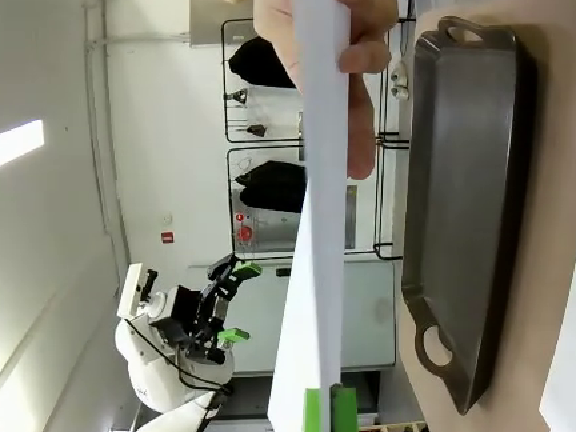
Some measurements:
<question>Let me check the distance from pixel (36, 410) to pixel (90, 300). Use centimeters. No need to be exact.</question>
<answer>Around 119cm.</answer>
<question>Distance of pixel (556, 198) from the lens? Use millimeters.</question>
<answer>Maybe 329mm.</answer>
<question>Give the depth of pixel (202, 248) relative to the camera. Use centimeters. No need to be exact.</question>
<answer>Its depth is about 444cm.</answer>
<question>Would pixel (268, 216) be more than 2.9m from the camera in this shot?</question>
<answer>Yes.</answer>
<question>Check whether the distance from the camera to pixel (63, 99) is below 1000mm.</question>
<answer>No.</answer>
